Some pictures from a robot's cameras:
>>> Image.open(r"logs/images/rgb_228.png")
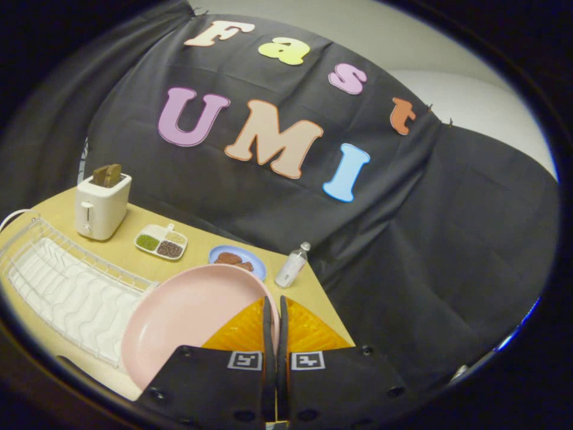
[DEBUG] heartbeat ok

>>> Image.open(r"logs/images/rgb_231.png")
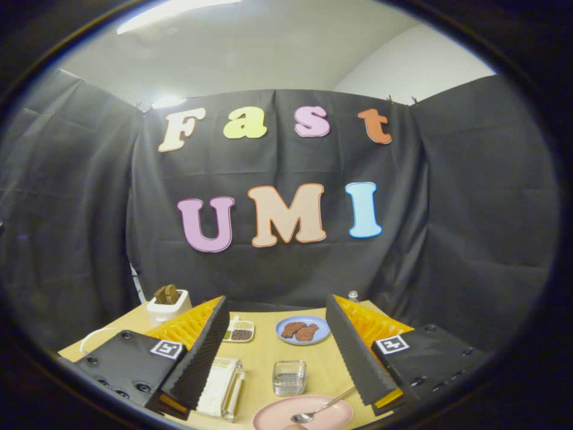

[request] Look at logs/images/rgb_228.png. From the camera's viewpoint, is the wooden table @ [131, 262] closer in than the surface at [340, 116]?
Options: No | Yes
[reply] Yes
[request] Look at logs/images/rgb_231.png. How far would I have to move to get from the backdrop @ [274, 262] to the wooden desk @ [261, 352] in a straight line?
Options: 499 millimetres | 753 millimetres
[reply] 499 millimetres
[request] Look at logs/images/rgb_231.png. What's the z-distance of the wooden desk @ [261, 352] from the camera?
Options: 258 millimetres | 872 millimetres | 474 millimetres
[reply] 474 millimetres
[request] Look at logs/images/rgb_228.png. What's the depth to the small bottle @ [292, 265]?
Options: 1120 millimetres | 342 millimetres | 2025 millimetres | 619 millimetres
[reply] 619 millimetres
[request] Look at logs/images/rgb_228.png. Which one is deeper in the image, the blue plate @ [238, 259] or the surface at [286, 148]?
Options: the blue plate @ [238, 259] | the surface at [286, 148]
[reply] the surface at [286, 148]
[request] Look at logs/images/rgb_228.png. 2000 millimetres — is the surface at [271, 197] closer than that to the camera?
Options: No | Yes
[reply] Yes
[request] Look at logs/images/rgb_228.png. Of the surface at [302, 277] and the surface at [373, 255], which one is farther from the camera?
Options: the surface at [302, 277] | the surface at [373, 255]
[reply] the surface at [373, 255]
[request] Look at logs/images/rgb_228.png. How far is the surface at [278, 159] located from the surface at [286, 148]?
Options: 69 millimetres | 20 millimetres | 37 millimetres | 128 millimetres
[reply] 69 millimetres
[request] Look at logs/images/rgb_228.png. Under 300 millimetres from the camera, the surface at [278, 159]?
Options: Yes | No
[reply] No
